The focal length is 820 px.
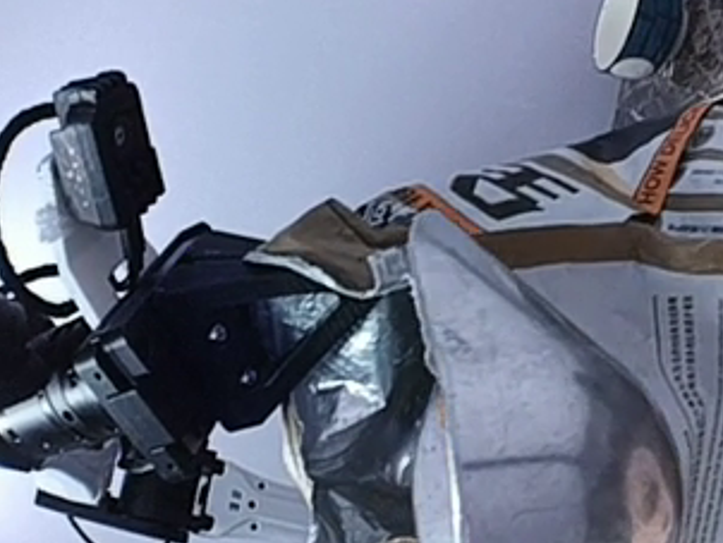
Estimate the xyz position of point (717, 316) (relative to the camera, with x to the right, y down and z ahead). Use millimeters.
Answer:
(113, 15, 244)

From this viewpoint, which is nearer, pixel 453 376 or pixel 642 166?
pixel 453 376

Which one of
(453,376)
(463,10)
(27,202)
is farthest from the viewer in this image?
(463,10)

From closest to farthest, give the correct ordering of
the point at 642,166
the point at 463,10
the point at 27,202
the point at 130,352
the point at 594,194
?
1. the point at 130,352
2. the point at 594,194
3. the point at 642,166
4. the point at 27,202
5. the point at 463,10

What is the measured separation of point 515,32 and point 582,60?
3.31 inches

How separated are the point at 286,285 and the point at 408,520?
9.4cm

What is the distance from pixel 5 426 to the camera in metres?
0.36

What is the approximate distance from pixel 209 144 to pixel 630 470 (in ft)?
2.69

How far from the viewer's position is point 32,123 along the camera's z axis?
11.21 inches

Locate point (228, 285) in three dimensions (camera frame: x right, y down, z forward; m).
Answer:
(-0.047, 0.005, 0.291)

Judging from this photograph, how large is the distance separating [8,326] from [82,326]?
1.29 inches

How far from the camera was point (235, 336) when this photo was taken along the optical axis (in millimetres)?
306

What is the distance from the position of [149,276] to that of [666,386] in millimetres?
199

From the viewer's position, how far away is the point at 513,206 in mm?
293

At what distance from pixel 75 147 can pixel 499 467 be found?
8.89 inches

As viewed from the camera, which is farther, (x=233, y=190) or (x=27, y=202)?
(x=233, y=190)

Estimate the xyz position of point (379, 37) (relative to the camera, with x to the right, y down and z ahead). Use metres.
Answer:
(0.017, -0.257, 0.877)

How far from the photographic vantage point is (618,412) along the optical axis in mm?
104

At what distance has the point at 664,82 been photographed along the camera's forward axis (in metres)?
0.73

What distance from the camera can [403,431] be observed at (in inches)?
11.81

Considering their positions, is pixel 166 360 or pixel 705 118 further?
pixel 705 118

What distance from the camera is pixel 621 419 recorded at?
104 mm

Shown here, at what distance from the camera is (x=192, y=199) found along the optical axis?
34.86 inches
